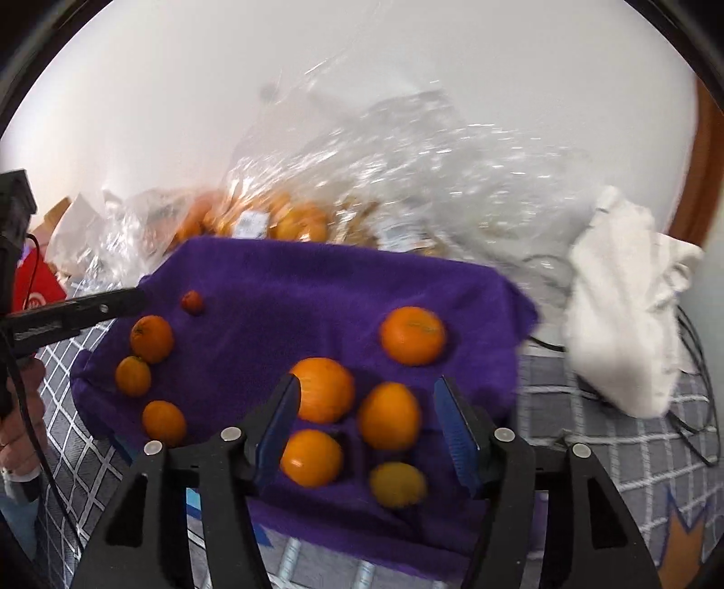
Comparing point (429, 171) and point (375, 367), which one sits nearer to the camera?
point (375, 367)

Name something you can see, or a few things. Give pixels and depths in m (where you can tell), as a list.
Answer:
- white cloth [629,308]
- large orange [324,388]: 0.149 m
- red package [34,290]
- towel [317,290]: 0.243 m
- yellow fruit [398,484]: 0.118 m

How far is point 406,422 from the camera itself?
0.138 meters

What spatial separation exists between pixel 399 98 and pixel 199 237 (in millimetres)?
279

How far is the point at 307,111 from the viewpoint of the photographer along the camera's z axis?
27.6 cm

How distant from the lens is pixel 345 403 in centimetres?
15.2

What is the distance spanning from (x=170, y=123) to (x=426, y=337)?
0.514 m

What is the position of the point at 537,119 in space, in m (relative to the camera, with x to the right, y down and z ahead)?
(0.206, -0.230, 0.232)

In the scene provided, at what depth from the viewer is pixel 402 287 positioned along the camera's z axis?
0.734ft

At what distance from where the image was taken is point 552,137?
0.241m

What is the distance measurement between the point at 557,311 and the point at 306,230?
0.271 meters

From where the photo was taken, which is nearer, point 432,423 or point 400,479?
point 400,479

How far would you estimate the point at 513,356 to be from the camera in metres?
0.155

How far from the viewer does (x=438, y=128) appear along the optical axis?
9.98 inches

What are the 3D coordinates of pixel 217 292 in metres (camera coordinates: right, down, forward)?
(-0.149, -0.016, 0.249)

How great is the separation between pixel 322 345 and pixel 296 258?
8.8cm

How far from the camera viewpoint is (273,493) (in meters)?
0.129

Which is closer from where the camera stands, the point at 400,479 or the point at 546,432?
the point at 400,479
